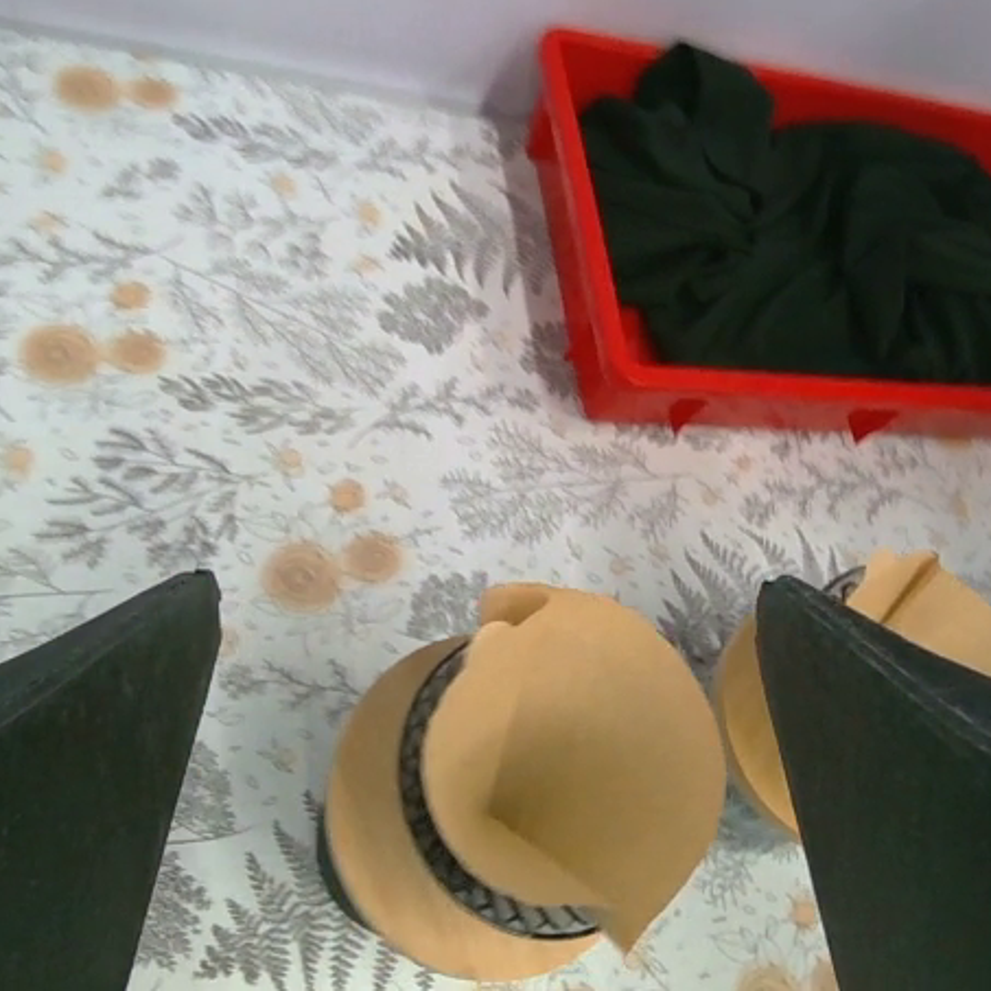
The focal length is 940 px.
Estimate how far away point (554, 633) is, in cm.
29.7
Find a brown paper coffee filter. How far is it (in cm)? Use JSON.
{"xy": [578, 821], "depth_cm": 31.8}
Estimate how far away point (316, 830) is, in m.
0.443
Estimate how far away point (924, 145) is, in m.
0.744
